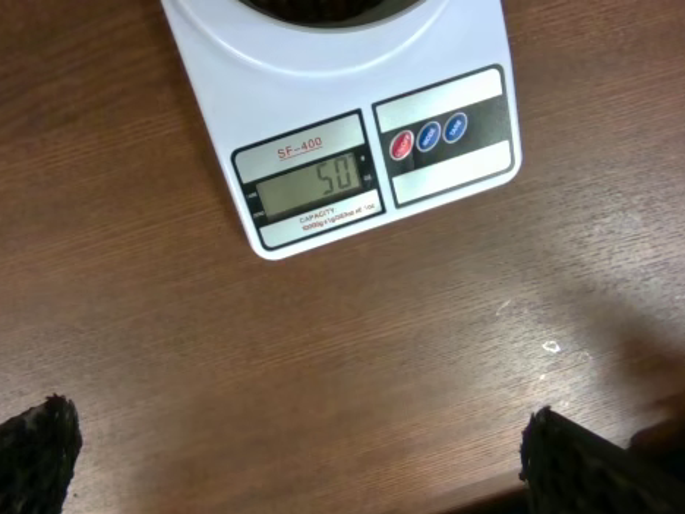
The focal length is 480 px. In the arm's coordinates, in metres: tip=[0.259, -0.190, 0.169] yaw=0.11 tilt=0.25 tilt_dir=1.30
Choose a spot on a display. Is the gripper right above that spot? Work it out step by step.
Display: at (324, 180)
Spot straight below the gripper: (277, 259)
Offset right in the image ≈ 0.024 m
Offset up in the image ≈ 0.043 m
Image right, in the arm's axes = (cos(yaw), sin(yaw)) = (cos(0.11), sin(0.11)) = (0.994, 0.110)
Image up, in the arm's axes = (-sin(yaw), cos(yaw)) = (-0.110, 0.994)
Move = offset right × image right + offset up × image up = 0.024 × (0.994, 0.110) + 0.043 × (-0.110, 0.994) = (0.019, 0.045) m
Target = tip + move = (0.259, -0.190) + (0.019, 0.045) = (0.278, -0.145) m
Length of the move = √(0.019² + 0.045²) = 0.049 m
Lined up (within 0.02 m)? 0.049 ≥ 0.02, so no
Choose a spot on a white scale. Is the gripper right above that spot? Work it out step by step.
White scale: at (359, 112)
Spot straight below the gripper: (277, 259)
Offset right in the image ≈ 0.041 m
Offset up in the image ≈ 0.076 m
Image right, in the arm's axes = (cos(yaw), sin(yaw)) = (cos(0.11), sin(0.11)) = (0.994, 0.110)
Image up, in the arm's axes = (-sin(yaw), cos(yaw)) = (-0.110, 0.994)
Move = offset right × image right + offset up × image up = 0.041 × (0.994, 0.110) + 0.076 × (-0.110, 0.994) = (0.032, 0.080) m
Target = tip + move = (0.259, -0.190) + (0.032, 0.080) = (0.291, -0.110) m
Length of the move = √(0.032² + 0.080²) = 0.086 m
Lined up (within 0.02 m)? 0.086 ≥ 0.02, so no
